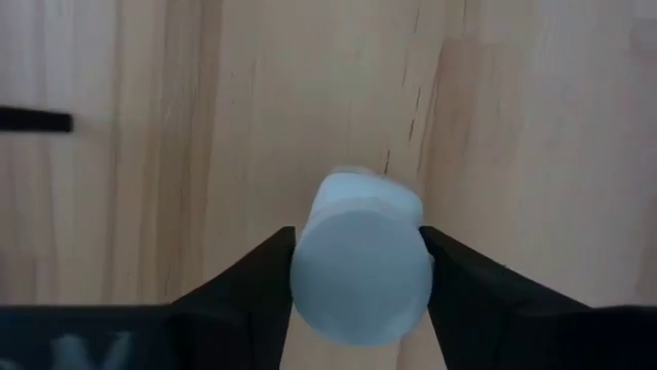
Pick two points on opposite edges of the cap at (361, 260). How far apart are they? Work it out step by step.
True span ≈ 3.7 cm
Opposite edges: (299, 236), (431, 287)
Apparent span = √((431 - 299)² + (287 - 236)²) = 142 px
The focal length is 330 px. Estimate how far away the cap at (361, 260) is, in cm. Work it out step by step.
Depth = focal length × true span / apparent span = 330 × 3.7 / 142 = 8.6 cm
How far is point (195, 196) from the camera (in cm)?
17.6
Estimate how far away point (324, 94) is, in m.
0.17
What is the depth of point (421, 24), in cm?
16.5
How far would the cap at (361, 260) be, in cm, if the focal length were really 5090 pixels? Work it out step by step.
Depth = focal length × true span / apparent span = 5090 × 3.7 / 142 = 132.6 cm
